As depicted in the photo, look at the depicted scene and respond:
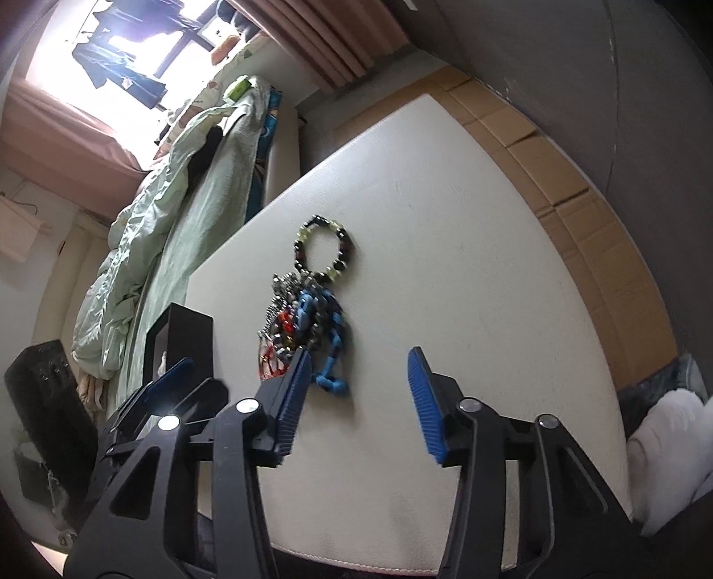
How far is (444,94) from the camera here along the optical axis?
0.879 m

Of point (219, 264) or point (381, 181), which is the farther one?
point (219, 264)

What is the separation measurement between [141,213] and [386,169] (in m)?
1.330

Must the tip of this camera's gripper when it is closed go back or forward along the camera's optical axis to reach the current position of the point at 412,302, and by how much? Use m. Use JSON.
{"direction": "forward", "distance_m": 0.035}

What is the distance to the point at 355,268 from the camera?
0.660ft

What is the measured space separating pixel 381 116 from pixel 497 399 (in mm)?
1242

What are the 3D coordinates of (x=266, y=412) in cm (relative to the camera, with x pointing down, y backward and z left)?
(4.1, -7.8, 2.9)

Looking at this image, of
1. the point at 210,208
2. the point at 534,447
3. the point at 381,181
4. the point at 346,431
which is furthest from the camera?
the point at 210,208

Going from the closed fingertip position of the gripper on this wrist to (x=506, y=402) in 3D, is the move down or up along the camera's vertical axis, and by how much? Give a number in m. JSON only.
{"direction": "down", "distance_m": 0.020}

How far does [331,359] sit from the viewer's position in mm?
174

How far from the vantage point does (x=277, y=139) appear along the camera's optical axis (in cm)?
98.0

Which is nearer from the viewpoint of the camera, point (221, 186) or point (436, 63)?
point (221, 186)

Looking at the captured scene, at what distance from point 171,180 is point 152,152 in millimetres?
1653

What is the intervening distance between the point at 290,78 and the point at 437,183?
1694 mm

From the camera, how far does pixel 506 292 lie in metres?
0.130

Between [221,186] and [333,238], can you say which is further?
[221,186]

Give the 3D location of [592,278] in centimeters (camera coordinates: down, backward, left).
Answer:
(-1.6, -42.7, -50.6)

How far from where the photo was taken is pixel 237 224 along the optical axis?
587 mm

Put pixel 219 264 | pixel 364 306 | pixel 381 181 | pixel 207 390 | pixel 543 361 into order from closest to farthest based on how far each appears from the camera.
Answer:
pixel 543 361
pixel 207 390
pixel 364 306
pixel 381 181
pixel 219 264

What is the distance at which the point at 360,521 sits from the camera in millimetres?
121

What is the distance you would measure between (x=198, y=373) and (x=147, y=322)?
0.433 meters

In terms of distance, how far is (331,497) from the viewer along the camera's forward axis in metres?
0.140

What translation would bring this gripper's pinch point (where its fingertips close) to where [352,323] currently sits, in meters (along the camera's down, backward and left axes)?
(-0.011, -0.056, 0.004)

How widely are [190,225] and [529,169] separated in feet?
2.863

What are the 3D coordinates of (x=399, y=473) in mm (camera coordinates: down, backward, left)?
(105, -126, -24)

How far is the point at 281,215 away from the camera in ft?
0.961

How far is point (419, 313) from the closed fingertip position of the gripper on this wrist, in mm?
50
